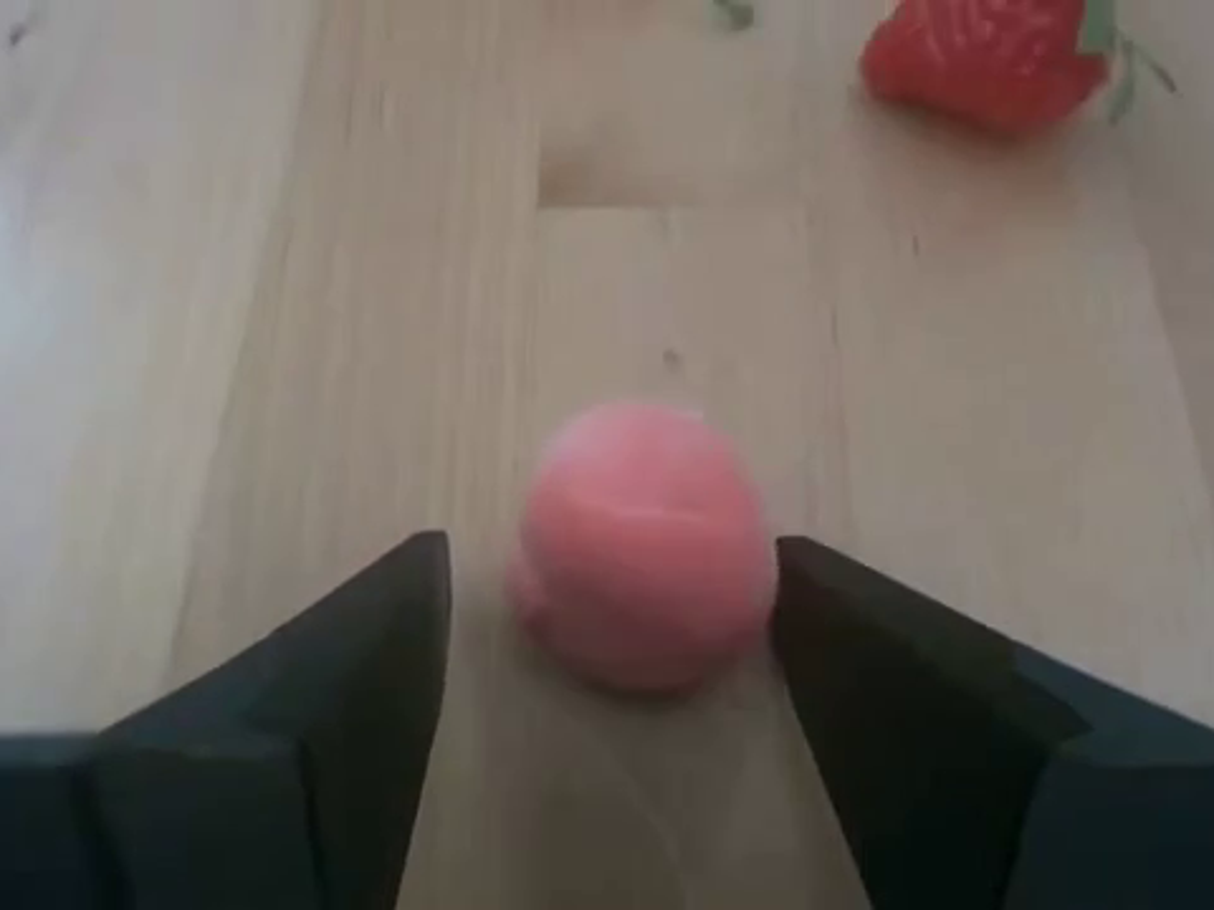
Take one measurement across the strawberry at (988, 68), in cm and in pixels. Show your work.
Actual span: about 3.6 cm
Edges: (861, 68), (1109, 68)
Apparent span = 1109 - 861 = 248 px
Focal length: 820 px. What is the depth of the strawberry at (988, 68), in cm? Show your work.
Depth = focal length * actual span / apparent span = 820 * 3.6 / 248 = 11.9 cm
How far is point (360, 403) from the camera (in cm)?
12.5
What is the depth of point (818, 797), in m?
0.098
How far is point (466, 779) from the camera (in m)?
0.102
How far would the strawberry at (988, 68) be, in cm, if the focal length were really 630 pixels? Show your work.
Depth = focal length * actual span / apparent span = 630 * 3.6 / 248 = 9.1 cm
